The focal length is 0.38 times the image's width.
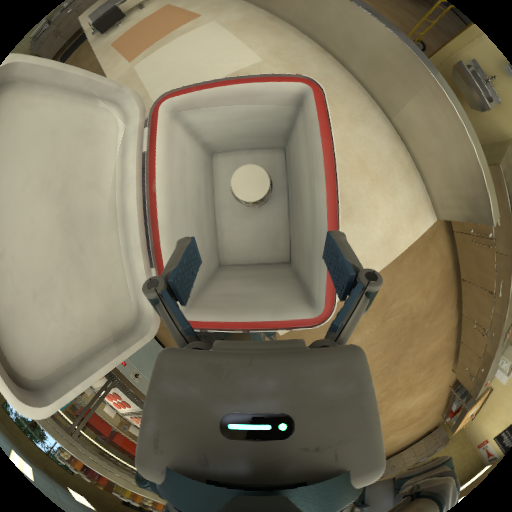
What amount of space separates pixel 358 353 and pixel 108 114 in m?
0.357

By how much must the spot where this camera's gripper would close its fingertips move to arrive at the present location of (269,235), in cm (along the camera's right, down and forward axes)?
(3.1, -4.7, 35.7)

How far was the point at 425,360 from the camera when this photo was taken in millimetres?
1644

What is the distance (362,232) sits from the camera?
1.652 feet

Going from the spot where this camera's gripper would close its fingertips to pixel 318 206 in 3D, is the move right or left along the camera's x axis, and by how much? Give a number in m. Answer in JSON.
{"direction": "right", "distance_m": 0.076}

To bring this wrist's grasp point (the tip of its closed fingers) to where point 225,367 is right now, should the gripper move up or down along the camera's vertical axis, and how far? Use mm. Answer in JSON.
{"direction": "down", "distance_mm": 38}

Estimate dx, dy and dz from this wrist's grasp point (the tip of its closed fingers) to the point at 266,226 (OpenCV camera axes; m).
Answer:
(0.023, -0.070, 0.352)

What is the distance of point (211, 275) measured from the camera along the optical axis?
434 millimetres

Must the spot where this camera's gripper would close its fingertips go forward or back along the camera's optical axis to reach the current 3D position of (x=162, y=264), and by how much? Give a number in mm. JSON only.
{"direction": "forward", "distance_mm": 110}

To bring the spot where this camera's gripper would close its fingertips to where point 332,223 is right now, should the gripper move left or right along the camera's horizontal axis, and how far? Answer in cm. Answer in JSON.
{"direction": "right", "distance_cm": 9.2}

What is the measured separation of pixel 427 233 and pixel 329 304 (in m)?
1.891

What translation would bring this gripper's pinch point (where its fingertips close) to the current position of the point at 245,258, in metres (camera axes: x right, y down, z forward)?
(-0.031, 0.013, 0.372)

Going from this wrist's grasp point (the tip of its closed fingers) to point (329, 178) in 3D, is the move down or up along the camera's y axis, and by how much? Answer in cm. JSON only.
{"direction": "up", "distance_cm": 9.0}

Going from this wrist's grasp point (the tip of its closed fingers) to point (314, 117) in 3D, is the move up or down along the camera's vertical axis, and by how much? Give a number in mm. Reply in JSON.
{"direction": "up", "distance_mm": 176}

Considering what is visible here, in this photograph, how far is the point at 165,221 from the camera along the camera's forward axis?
0.242m

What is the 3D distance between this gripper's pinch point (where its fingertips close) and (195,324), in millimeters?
191

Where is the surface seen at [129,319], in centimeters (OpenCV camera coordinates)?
(-19.2, 9.6, 23.7)

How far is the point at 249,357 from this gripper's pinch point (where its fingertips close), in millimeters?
92

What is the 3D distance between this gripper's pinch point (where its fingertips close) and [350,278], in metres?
0.065

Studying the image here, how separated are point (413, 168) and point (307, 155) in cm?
51.4
